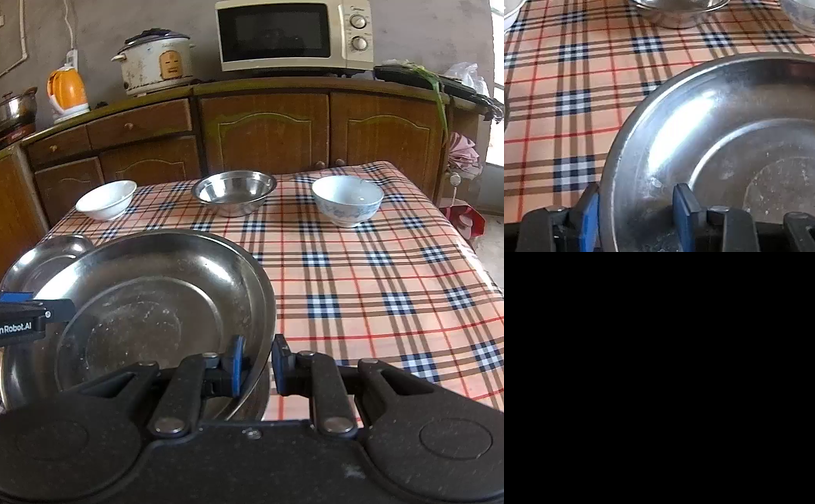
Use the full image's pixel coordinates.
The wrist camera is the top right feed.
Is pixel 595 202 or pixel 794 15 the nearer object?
pixel 595 202

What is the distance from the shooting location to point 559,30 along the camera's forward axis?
499mm

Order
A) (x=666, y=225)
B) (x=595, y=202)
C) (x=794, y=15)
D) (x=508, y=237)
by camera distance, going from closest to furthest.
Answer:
(x=508, y=237) → (x=595, y=202) → (x=666, y=225) → (x=794, y=15)

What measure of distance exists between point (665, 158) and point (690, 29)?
357 mm

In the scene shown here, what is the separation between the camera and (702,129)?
19.7 cm

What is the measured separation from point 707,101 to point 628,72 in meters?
0.241

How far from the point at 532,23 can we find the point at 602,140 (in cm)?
27.9

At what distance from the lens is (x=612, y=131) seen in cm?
36.1

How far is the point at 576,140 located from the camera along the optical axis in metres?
0.351

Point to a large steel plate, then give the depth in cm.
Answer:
(784, 167), 18.7 cm

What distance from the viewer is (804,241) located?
0.270 feet

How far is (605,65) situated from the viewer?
1.433 ft

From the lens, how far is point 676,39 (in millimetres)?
481

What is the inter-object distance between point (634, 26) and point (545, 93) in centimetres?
17.9

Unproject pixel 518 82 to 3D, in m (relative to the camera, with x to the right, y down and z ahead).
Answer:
(-0.175, -0.053, 0.415)

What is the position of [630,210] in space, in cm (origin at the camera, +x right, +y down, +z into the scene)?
(-1.2, 3.8, 15.5)

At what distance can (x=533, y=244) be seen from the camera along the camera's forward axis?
3.18 inches

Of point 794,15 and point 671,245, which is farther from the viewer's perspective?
point 794,15
